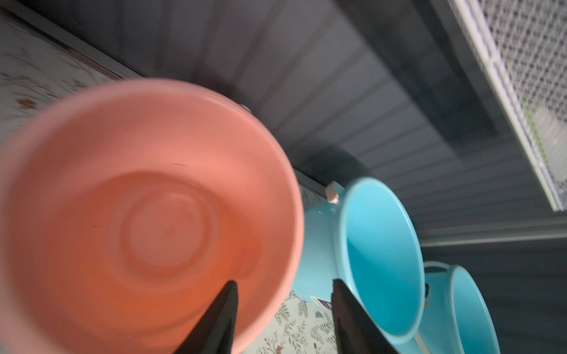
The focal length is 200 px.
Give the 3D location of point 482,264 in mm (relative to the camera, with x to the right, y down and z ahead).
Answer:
(562, 231, 560)

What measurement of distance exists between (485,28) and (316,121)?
10.03 inches

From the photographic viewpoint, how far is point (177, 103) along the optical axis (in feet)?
0.585

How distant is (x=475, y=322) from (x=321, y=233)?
0.476 m

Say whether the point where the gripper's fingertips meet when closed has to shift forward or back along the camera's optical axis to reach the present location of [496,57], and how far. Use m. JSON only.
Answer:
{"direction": "forward", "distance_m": 0.027}

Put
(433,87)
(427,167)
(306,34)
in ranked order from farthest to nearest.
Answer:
(427,167) > (433,87) > (306,34)

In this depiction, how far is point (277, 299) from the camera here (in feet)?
0.558

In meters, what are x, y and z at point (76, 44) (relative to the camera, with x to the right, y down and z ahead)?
(-0.318, -0.191, 0.305)

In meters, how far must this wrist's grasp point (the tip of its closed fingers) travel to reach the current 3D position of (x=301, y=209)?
0.113

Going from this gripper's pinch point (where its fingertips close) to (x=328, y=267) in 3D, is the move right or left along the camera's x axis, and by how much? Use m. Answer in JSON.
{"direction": "right", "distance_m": 0.060}

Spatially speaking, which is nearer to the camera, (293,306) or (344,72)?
(344,72)

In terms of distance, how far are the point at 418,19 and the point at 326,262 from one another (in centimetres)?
28.7

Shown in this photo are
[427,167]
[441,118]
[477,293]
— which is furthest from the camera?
[477,293]

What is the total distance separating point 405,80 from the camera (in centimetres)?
26.9

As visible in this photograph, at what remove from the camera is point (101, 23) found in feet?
0.955

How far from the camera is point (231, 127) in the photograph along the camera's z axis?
0.689 feet

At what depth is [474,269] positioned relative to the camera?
0.568 meters

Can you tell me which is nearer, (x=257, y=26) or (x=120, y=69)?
(x=257, y=26)

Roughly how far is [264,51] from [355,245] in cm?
36.4

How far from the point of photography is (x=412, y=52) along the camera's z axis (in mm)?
239

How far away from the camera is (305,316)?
0.387 m

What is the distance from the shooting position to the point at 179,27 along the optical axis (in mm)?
272

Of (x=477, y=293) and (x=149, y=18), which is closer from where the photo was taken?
(x=149, y=18)

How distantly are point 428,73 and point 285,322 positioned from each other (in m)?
0.428

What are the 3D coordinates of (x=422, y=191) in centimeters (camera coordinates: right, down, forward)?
(33.2, 3.2, 47.6)

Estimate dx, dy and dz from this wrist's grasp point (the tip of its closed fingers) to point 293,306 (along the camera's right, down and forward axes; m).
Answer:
(0.019, 0.181, 0.282)

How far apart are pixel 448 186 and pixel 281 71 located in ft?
1.420
